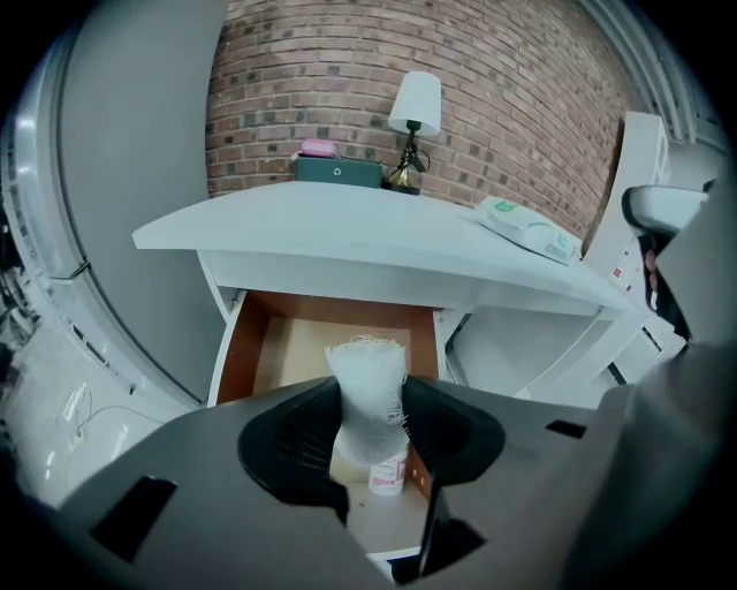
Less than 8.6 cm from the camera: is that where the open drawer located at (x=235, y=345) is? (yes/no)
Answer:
no
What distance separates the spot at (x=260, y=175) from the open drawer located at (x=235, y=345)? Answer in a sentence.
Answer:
The distance from the spot at (x=260, y=175) to the open drawer located at (x=235, y=345) is 65.9 cm.
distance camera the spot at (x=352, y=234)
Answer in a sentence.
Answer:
The camera depth at the spot at (x=352, y=234) is 11.6 cm.
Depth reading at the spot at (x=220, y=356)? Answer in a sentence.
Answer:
Measured from the camera, the spot at (x=220, y=356) is 17.2 cm away.
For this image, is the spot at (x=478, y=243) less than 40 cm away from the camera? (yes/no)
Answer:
yes
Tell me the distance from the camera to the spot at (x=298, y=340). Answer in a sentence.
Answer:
From the lens, the spot at (x=298, y=340) is about 30.9 cm away.
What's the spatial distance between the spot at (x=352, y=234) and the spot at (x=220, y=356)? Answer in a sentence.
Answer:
In the real scene, the spot at (x=352, y=234) and the spot at (x=220, y=356) are separated by 21.9 cm, point to point.
